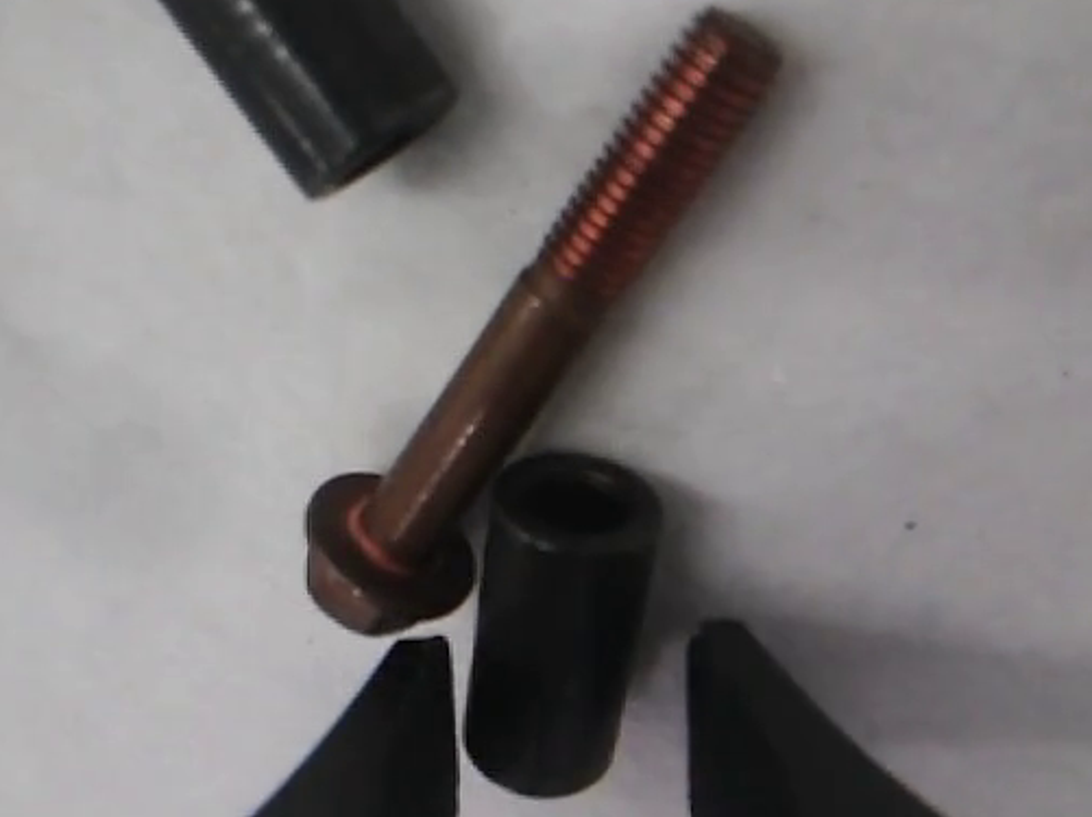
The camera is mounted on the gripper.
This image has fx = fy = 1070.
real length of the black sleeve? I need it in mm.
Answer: Approximately 36 mm.
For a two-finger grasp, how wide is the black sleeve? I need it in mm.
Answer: My estimate is 16 mm.
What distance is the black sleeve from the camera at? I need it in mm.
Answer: Roughly 103 mm from the viewpoint.
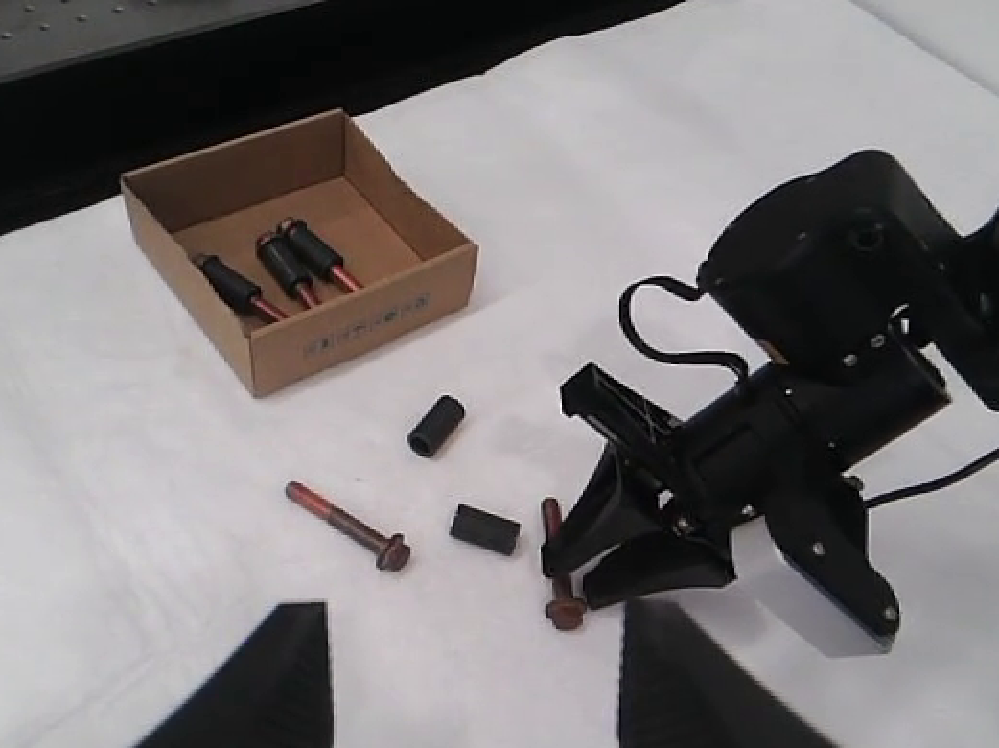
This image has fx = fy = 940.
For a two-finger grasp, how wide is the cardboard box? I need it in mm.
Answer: My estimate is 161 mm.
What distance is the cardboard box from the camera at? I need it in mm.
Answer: Roughly 552 mm from the viewpoint.
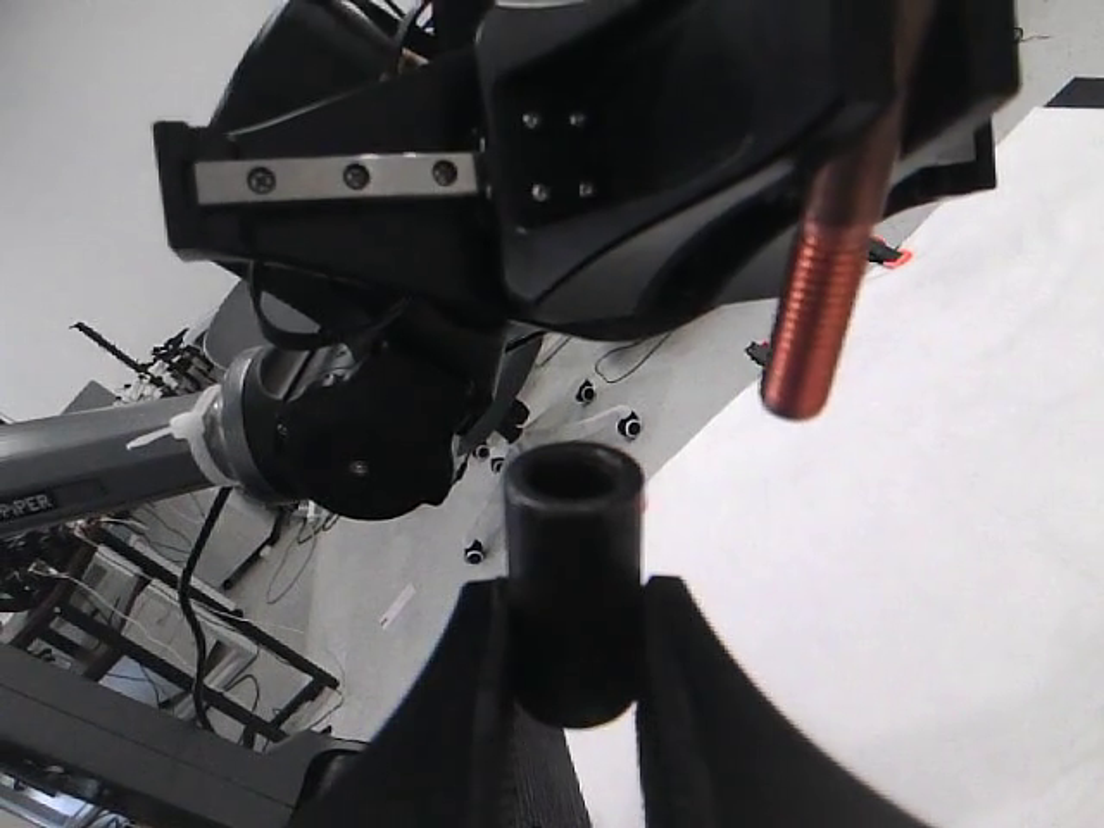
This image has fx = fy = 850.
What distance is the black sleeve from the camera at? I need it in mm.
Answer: Roughly 100 mm from the viewpoint.
